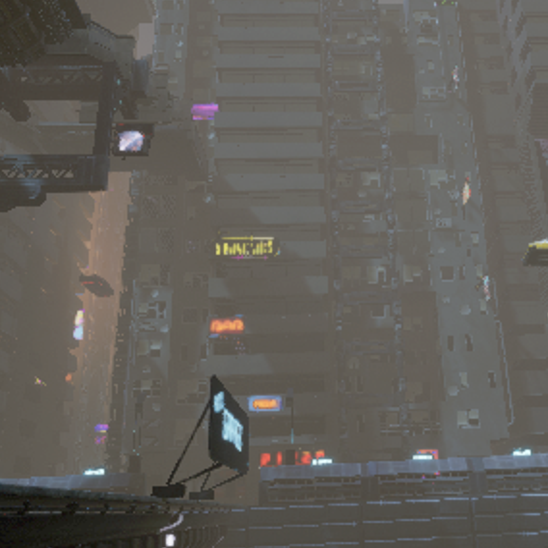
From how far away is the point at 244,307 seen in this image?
47.5 metres

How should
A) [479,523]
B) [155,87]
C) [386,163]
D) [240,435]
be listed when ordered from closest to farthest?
[240,435] < [479,523] < [155,87] < [386,163]

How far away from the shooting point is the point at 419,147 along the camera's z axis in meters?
56.1

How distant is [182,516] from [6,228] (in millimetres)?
39907

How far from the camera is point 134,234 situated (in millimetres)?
53436

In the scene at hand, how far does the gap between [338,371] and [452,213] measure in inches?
690

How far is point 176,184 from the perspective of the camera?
175 feet

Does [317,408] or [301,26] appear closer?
[317,408]

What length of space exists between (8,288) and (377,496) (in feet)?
115

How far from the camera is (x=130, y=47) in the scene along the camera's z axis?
3220 centimetres

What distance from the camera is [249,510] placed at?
32.8 meters

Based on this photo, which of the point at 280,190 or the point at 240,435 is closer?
the point at 240,435

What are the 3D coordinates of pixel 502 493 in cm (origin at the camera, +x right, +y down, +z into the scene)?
(1264, 1205, 3224)

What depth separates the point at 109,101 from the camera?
28.9 meters

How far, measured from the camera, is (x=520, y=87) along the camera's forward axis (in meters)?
54.7

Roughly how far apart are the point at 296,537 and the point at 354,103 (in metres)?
38.8

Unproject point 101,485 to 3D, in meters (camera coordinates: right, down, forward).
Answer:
(-9.00, 11.39, 34.57)

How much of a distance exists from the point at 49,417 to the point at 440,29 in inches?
2047

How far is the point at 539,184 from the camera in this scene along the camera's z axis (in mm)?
50531

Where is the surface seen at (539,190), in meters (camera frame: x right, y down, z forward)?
(22.84, -7.19, 50.34)

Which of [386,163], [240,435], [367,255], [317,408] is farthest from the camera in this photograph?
[386,163]

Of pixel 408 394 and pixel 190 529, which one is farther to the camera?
pixel 408 394

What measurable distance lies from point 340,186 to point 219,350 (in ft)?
59.3
